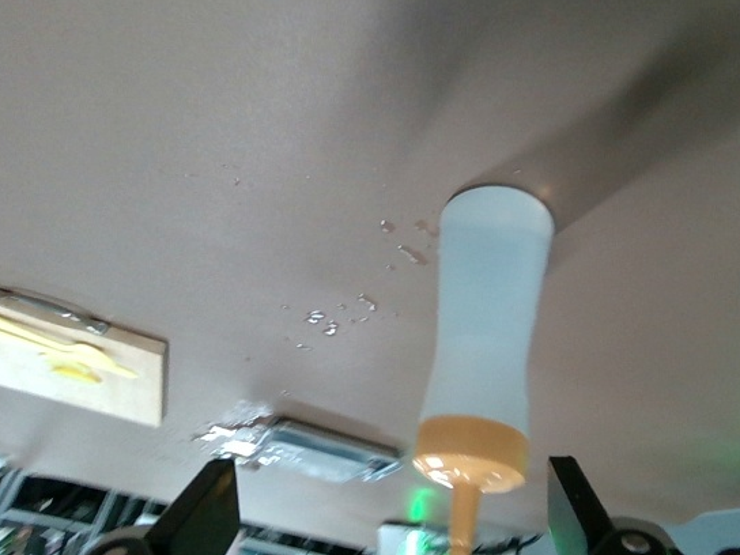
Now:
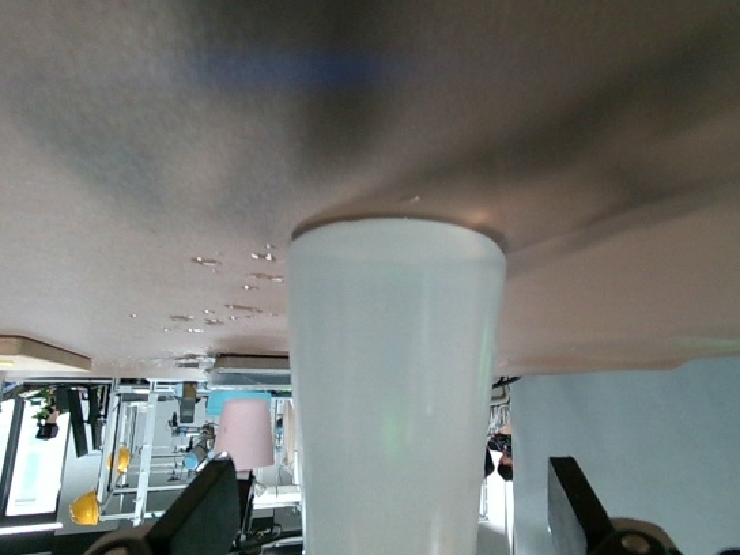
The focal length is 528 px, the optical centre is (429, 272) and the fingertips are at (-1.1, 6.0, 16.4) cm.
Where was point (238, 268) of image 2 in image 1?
[398, 238]
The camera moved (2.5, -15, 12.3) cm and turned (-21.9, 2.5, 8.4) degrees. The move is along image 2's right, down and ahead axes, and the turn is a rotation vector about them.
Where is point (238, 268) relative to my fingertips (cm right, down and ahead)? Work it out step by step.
Same point in image 1: (398, 238)
Lens distortion: small
Corrected for the turn = (398, 238) rotated by (21.9, -2.5, -8.4) degrees = (349, 27)
Disparity in y = 27 - 268 = -241 px
Pixels from centre = 27 - 272 = -245 px
Depth = (focal length * move down - pixels from centre * move ahead) / disparity = (528 * (-15) - (-245) * 12.3) / (-241) = (-7920 - (-3013.5)) / (-241) = -4906.5 / (-241) = 20.4 cm
Right of the camera = (x - centre x) * depth / focal length = (238 - 429) * 20.4 / 528 = -7.4 cm
Down from the camera = (y - centre y) * depth / focal length = (268 - 272) * 20.4 / 528 = -0.2 cm
From the fingertips = (right, down, depth) - fingertips = (-7.4, -0.2, 20.4) - (-1.1, 6.0, 16.4) = (-6.3, -6.2, 4.0) cm
Is that point where the fingertips would close? no
